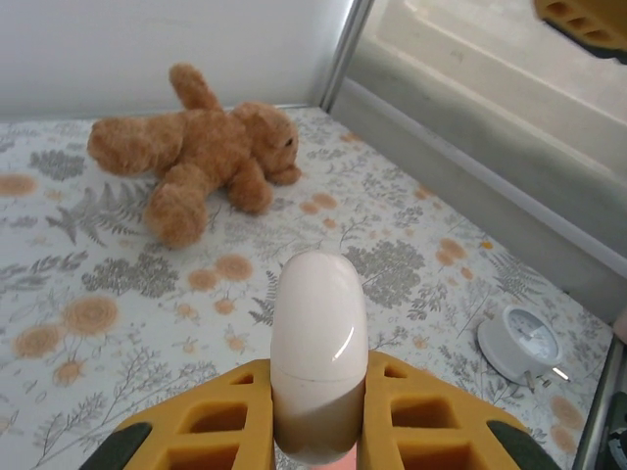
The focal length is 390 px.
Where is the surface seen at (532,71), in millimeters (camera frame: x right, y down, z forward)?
(397, -291, 680)

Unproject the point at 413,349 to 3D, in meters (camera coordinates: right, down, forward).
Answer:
(0.116, 0.127, 0.427)

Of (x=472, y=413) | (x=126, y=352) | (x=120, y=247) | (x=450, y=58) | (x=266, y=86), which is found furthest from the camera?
(x=266, y=86)

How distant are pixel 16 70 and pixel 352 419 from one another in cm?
64.2

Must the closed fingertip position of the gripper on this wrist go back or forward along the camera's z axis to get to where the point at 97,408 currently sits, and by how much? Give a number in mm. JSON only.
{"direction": "forward", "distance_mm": 186}

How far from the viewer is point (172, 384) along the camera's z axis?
31.2cm

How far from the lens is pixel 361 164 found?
0.738 metres

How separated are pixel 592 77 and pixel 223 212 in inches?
24.89

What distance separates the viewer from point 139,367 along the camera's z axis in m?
0.312

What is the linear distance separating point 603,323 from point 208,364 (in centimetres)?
61.2

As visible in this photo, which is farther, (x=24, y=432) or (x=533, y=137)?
(x=533, y=137)

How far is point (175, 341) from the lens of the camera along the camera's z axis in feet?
1.118

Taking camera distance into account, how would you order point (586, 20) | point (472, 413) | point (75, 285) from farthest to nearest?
point (75, 285) → point (586, 20) → point (472, 413)

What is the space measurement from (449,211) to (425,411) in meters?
0.687

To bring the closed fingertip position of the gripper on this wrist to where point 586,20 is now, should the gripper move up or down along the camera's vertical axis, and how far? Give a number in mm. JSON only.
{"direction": "up", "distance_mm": 127}

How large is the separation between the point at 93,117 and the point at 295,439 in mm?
620

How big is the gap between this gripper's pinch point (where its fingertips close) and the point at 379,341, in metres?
0.344

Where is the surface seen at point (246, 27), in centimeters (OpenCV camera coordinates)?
(-11.5, -38.0, 70.1)

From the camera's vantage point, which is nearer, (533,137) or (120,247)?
(120,247)

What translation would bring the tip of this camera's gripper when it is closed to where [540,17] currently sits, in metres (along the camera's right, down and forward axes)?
(0.102, -0.133, 0.079)

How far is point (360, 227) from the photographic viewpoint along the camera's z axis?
573 mm

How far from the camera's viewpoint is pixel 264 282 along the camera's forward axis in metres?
0.427

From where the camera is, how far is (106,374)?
0.300 meters

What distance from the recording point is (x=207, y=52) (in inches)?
26.90

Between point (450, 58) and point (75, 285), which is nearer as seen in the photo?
point (75, 285)

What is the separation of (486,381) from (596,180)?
460 mm

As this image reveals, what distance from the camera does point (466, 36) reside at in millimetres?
735
